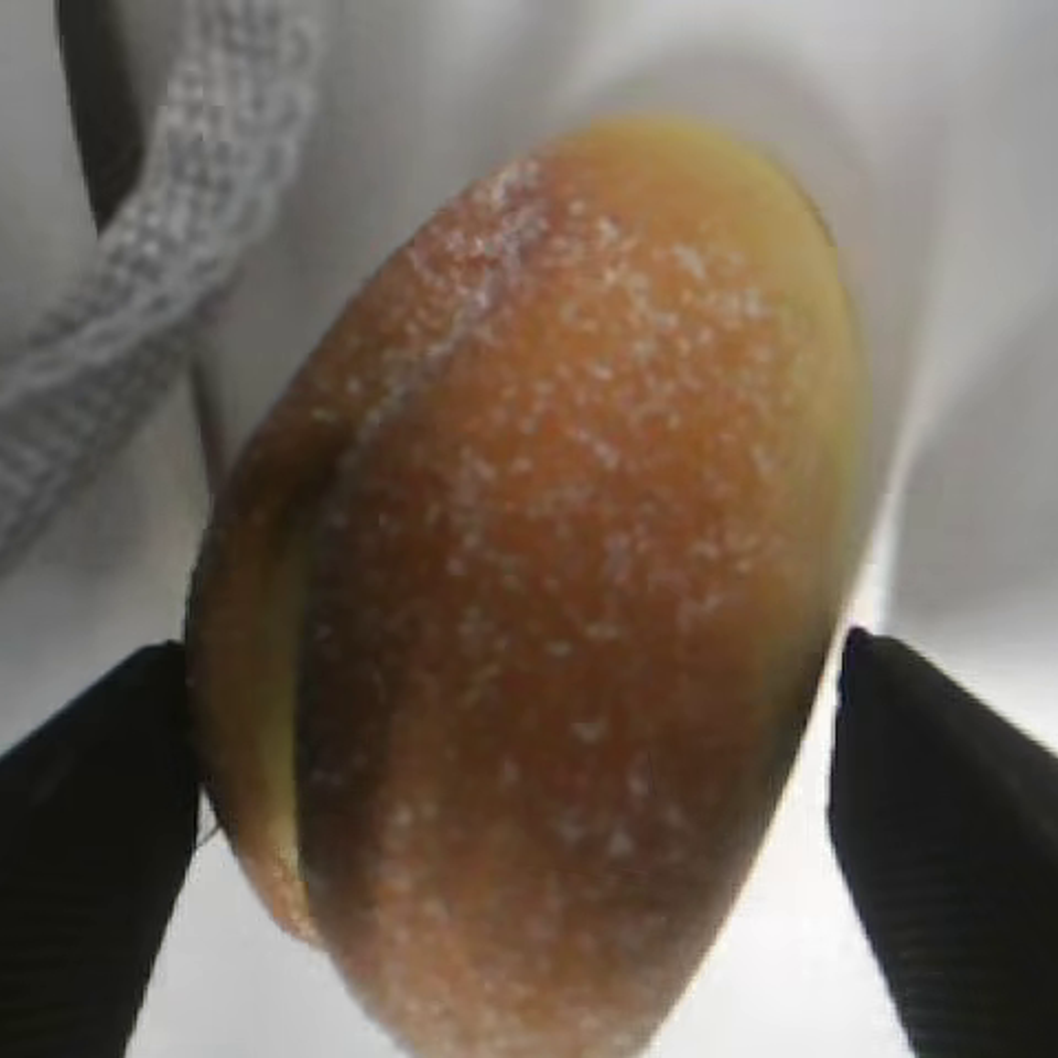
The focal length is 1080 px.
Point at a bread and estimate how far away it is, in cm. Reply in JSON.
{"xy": [516, 594], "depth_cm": 9.5}
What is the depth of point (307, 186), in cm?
16.1
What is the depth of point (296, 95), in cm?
14.3
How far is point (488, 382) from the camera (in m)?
0.098
